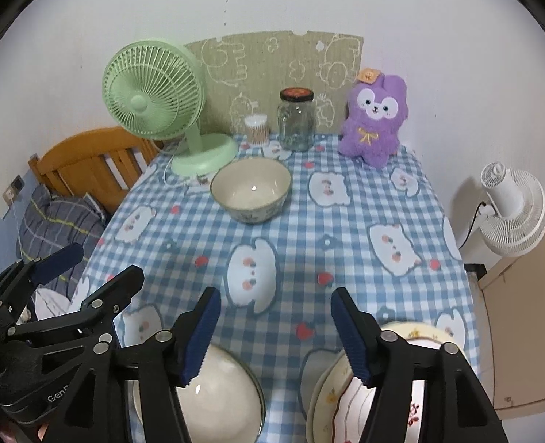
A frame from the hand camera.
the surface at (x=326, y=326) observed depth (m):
0.254
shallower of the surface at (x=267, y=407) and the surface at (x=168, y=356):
surface at (x=168, y=356)
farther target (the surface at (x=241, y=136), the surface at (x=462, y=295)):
surface at (x=241, y=136)
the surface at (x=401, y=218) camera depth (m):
0.358
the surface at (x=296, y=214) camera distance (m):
0.378
